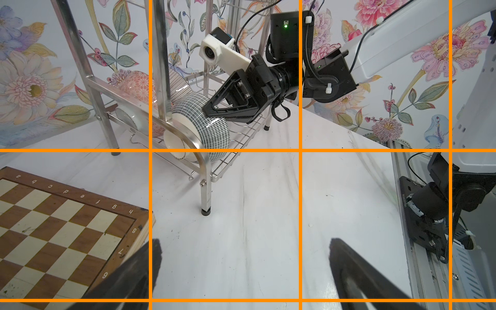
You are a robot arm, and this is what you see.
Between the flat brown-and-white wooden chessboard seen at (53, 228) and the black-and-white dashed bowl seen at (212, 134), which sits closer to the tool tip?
The black-and-white dashed bowl
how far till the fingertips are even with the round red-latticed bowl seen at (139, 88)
9.0 in
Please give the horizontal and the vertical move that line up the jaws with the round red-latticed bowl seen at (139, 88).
Left: 6.4 in and up: 1.8 in
